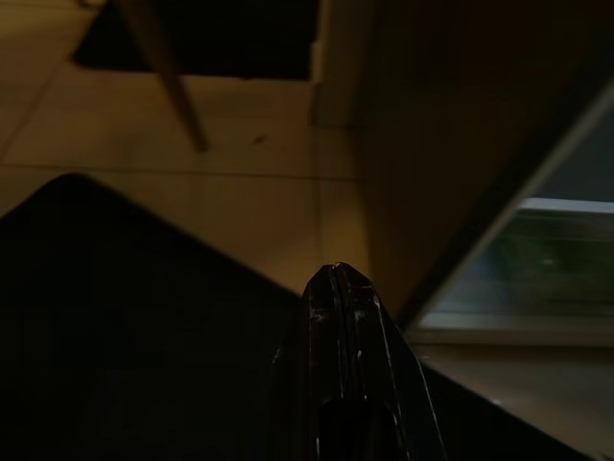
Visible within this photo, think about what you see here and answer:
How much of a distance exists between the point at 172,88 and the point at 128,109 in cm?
20.4

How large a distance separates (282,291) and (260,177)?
10.05 inches

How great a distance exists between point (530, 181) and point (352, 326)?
0.236 m

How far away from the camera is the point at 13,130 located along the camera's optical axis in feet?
2.551

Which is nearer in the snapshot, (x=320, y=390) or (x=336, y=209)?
(x=320, y=390)

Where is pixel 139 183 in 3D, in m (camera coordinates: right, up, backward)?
(-0.323, 0.086, -0.730)

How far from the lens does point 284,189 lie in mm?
739

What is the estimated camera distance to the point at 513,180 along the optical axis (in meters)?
0.270

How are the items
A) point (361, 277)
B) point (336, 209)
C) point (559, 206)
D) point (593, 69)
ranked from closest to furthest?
point (361, 277) < point (593, 69) < point (559, 206) < point (336, 209)

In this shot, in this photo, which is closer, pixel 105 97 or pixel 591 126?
pixel 591 126

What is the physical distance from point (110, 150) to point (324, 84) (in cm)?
44.1

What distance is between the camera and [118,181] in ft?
2.393

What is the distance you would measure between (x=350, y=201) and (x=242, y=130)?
27.8cm

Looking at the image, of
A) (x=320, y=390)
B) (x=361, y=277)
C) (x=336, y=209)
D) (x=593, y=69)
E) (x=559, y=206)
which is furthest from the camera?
(x=336, y=209)

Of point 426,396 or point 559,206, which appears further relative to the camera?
point 559,206

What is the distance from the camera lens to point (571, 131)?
0.222 metres

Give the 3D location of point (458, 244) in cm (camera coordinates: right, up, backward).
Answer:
(12.9, -1.3, -34.5)

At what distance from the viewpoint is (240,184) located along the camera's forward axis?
0.739 m

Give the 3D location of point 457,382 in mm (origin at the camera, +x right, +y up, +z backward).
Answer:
(198, -208, -528)

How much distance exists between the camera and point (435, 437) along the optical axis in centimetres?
6.2

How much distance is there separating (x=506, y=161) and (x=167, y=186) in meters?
0.612

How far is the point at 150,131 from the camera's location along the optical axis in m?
0.794

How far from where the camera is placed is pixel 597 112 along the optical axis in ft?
0.686
